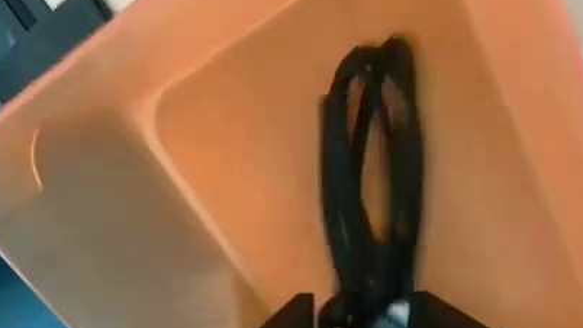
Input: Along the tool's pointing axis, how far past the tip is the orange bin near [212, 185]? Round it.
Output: ~0.07 metres
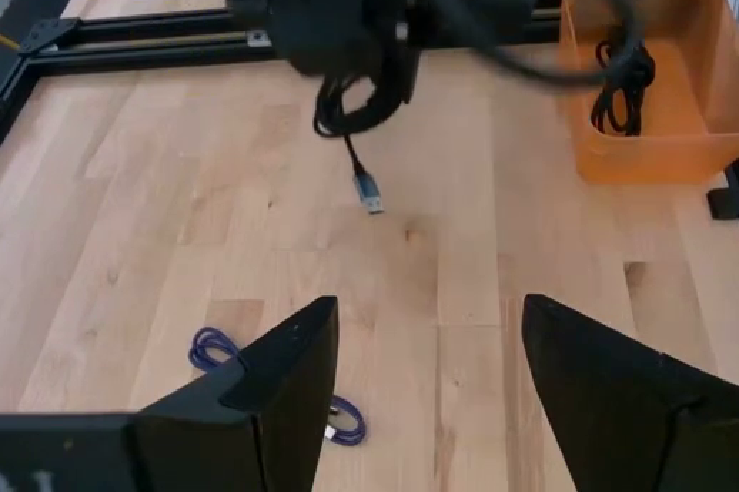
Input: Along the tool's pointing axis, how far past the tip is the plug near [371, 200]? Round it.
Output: ~0.29 metres
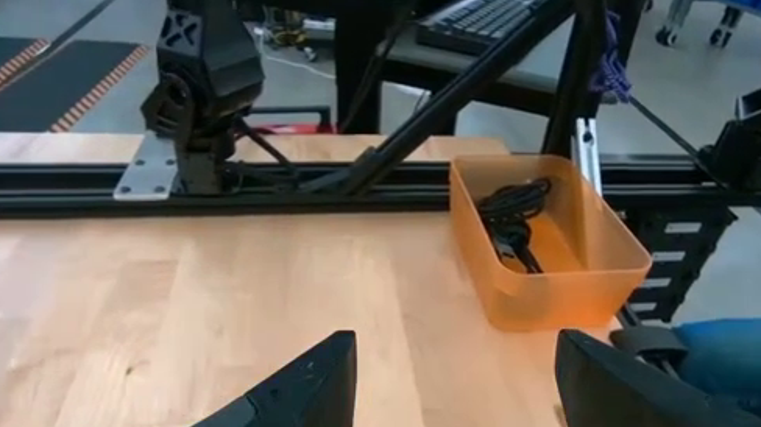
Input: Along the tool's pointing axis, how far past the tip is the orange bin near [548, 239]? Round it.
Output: ~0.39 metres
